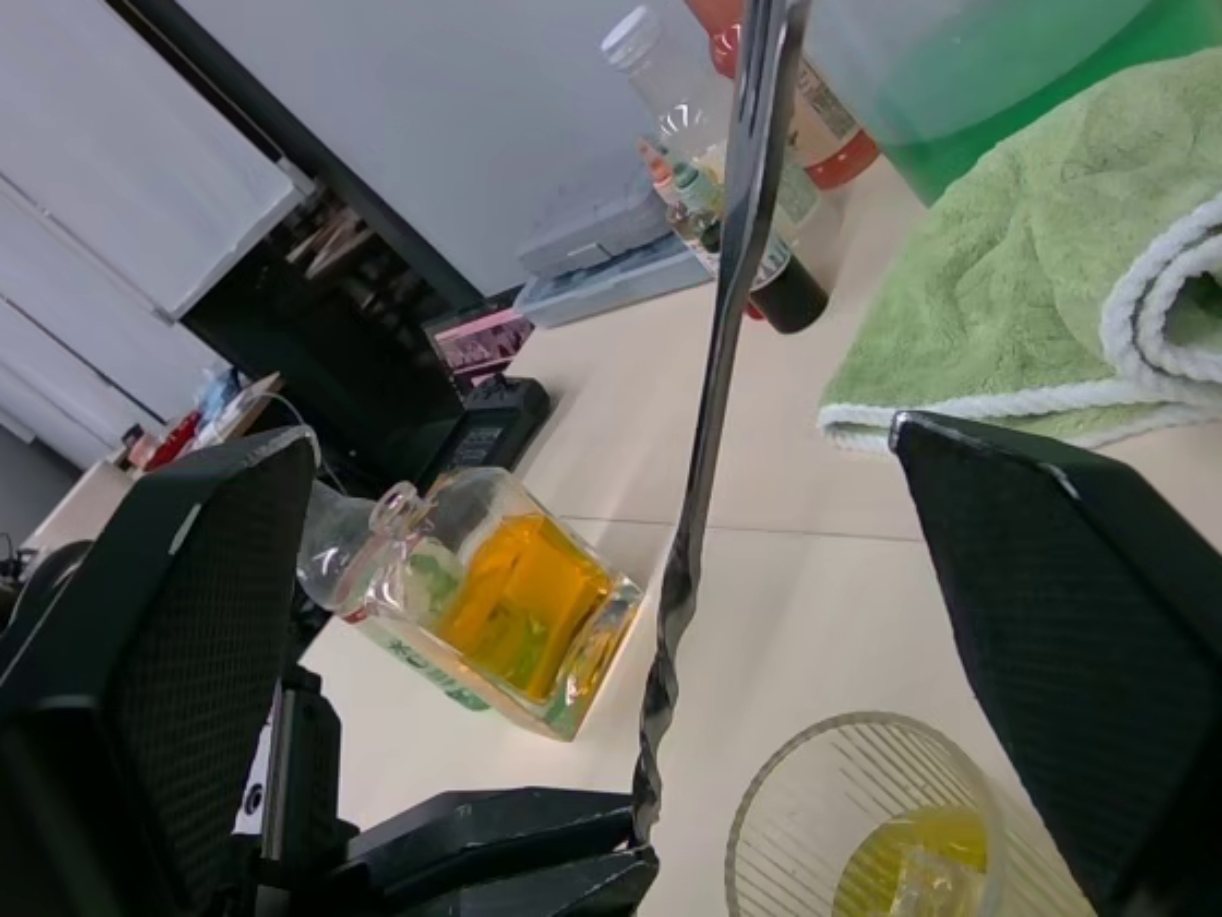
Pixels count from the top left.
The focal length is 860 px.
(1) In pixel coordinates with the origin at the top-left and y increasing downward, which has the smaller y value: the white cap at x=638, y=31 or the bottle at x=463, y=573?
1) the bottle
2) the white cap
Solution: 2) the white cap
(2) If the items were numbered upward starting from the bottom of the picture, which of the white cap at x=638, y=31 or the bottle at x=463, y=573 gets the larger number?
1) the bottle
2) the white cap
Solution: 2) the white cap
